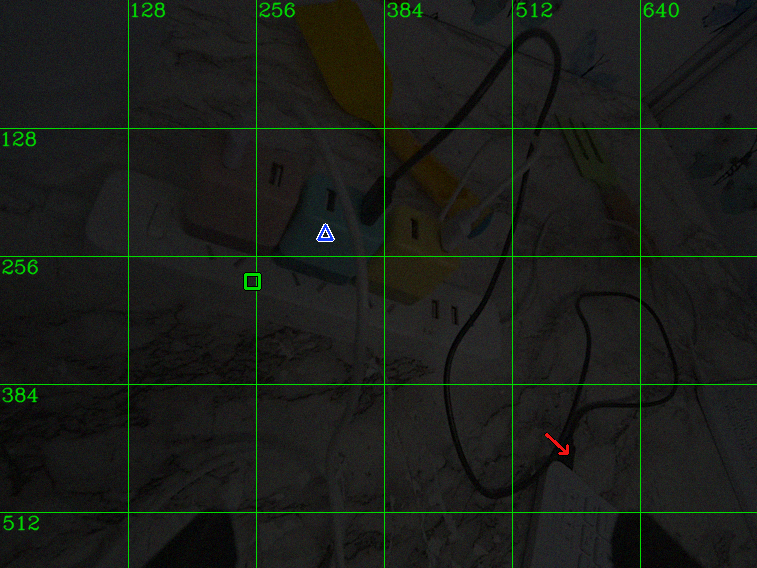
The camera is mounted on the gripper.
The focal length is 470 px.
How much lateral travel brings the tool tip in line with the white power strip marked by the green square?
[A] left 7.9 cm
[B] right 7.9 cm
A
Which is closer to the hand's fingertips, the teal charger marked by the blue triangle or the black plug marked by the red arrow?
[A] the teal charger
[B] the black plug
A
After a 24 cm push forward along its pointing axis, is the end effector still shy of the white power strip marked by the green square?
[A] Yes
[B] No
B
